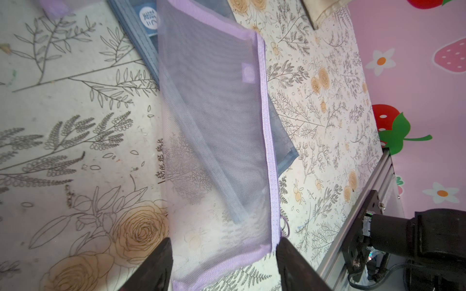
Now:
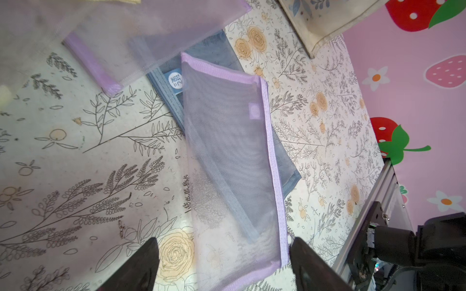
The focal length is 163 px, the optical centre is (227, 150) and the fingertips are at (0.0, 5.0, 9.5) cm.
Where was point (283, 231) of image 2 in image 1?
[276, 212]
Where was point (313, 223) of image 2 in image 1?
[309, 207]
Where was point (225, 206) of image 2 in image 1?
[209, 180]
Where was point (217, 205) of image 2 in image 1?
[199, 177]
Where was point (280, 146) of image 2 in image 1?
[277, 120]
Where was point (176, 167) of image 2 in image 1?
[148, 127]
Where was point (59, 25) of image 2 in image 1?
out of view
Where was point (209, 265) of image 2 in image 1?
[187, 246]
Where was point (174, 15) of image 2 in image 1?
out of view
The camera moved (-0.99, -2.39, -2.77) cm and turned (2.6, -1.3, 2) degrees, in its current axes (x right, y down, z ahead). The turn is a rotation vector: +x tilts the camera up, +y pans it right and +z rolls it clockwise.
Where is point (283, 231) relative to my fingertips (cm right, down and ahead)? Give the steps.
Match in image 1: (276, 212)
Lens distortion: small, but non-square pixels can throw off triangulation
Depth by eye ≈ 21.5 cm
Right of the camera ≈ 7.4 cm
Down from the camera ≈ 10.0 cm
Offset = (right, down, depth) - fingertips = (7.4, 10.0, 21.5) - (0.0, 5.0, 9.5) = (7.4, 5.0, 12.0) cm
If I closed now, would that point be between the fingertips? no
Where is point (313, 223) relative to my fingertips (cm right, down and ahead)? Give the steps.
Match in image 1: (309, 207)
Lens distortion: small, but non-square pixels can throw off triangulation
Depth by eye ≈ 25.5 cm
Right of the camera ≈ 13.5 cm
Down from the camera ≈ 10.6 cm
Offset = (right, down, depth) - fingertips = (13.5, 10.6, 25.5) - (0.0, 5.0, 9.5) = (13.5, 5.6, 16.0) cm
If I closed now, would that point be between the fingertips? no
